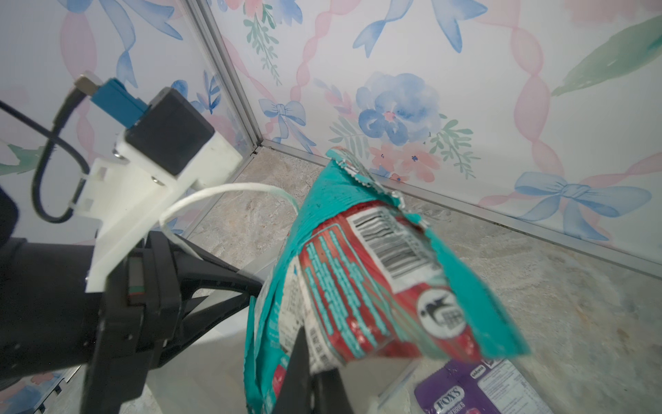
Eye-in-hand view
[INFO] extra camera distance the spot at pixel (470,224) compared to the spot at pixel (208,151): 12.6 inches.
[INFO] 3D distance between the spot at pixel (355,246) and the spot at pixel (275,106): 22.4 inches.
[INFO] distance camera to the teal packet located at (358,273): 2.9 inches.
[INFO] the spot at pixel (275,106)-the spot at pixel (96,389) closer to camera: The spot at pixel (96,389).
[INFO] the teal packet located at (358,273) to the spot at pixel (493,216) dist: 19.8 inches.
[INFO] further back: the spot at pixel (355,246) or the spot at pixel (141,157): The spot at pixel (141,157).
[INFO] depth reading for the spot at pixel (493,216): 17.7 inches.
